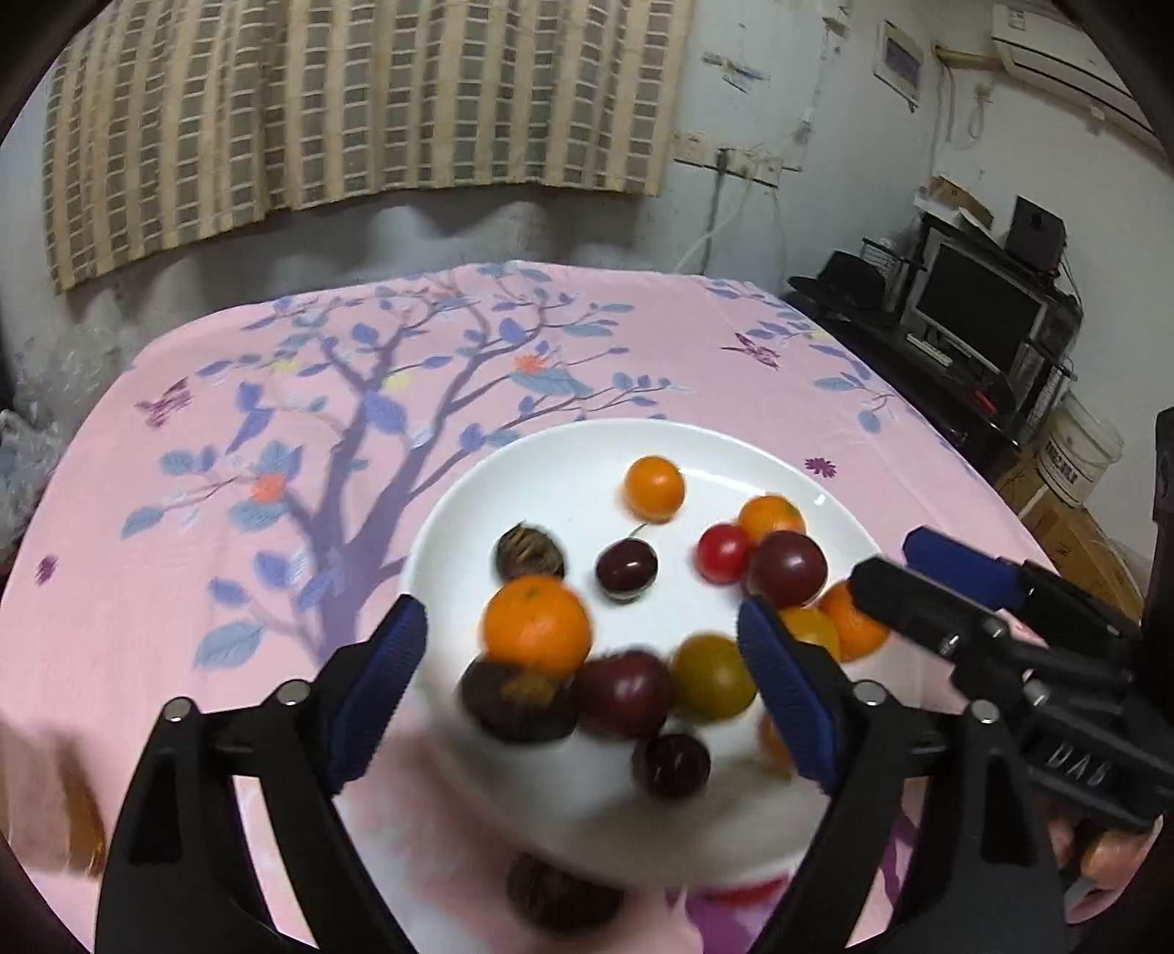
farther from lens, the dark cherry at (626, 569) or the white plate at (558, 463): The white plate.
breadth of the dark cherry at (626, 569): 30 millimeters.
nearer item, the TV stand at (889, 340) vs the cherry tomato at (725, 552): The cherry tomato.
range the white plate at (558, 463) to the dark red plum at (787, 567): 138 millimeters.
